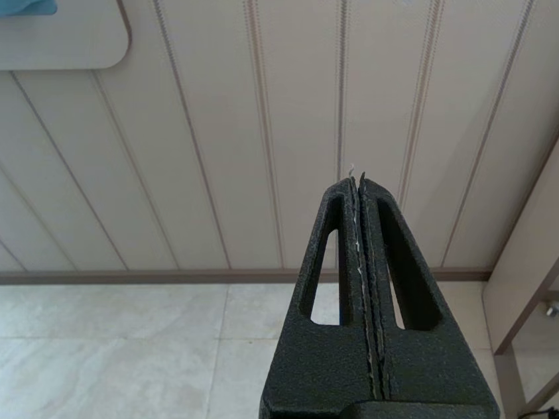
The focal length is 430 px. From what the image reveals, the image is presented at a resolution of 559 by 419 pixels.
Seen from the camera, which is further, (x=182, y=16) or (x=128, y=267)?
(x=128, y=267)

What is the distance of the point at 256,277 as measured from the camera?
41.63 inches

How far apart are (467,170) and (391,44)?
294mm

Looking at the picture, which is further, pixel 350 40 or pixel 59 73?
pixel 59 73

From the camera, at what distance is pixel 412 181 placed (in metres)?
0.800

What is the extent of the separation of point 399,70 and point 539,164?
0.333m

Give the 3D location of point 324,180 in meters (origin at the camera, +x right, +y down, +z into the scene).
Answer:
(0.088, -0.055, 0.823)

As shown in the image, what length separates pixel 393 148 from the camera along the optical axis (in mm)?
749

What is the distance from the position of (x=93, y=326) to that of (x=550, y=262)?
0.937 metres

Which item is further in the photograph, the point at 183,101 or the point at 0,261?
the point at 0,261

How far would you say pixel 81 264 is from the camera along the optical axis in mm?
1067

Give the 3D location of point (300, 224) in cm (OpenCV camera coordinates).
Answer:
(4.8, 3.0, 91.7)

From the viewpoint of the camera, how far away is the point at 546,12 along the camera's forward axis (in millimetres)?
556

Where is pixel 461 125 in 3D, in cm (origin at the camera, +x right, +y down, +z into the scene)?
(30.1, -13.9, 70.1)

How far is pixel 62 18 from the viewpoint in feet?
1.992

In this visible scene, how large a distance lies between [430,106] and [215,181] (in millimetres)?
407

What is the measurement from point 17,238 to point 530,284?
104.4cm

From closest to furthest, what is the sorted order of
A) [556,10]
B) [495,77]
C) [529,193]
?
[556,10] < [495,77] < [529,193]

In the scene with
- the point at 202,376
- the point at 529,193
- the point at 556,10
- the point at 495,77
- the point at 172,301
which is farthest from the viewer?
the point at 172,301

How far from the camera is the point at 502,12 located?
562 mm

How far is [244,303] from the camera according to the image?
3.386ft

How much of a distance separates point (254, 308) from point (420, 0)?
0.718 metres

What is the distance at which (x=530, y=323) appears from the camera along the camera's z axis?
0.945m
